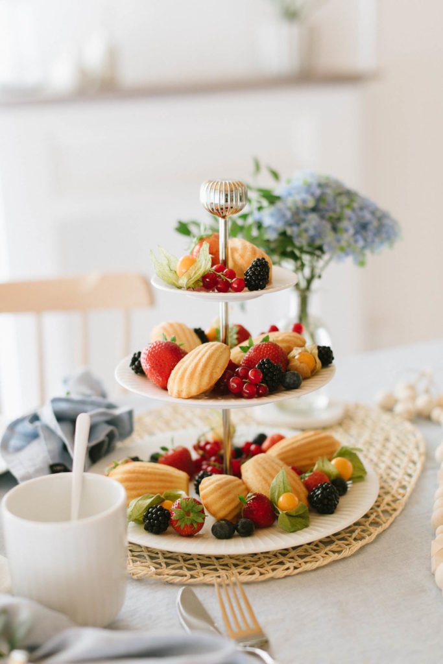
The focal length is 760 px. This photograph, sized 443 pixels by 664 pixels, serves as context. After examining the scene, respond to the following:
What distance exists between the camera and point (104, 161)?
289 cm

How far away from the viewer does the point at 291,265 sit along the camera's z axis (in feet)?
4.59

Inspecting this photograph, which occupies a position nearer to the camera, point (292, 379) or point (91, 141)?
point (292, 379)

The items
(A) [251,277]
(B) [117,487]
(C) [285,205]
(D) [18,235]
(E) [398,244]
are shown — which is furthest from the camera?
(E) [398,244]

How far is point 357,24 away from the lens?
3.21 metres

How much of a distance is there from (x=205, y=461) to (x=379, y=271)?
8.44 feet

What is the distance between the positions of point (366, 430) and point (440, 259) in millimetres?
2407

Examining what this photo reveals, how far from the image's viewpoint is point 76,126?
2812 millimetres

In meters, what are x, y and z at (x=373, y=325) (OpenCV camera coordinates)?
(0.73, -0.03, 3.63)

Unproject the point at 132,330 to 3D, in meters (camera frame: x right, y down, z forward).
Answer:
(-0.37, -0.01, 3.12)

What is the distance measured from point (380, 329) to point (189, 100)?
1.45 m

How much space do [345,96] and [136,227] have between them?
0.99 m

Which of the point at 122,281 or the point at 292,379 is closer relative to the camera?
the point at 292,379

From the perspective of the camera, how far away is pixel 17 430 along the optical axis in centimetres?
112

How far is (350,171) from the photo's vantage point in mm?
3143

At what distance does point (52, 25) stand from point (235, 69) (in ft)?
2.42

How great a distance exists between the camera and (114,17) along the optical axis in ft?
9.77

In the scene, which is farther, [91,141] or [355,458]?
[91,141]

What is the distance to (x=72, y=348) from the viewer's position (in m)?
3.01

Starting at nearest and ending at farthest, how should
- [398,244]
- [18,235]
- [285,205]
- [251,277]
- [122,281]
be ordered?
[251,277], [285,205], [122,281], [18,235], [398,244]

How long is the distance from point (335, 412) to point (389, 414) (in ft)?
0.32

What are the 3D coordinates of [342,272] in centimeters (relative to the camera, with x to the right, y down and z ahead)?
(51, -25, 319)

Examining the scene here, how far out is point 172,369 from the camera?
3.03ft
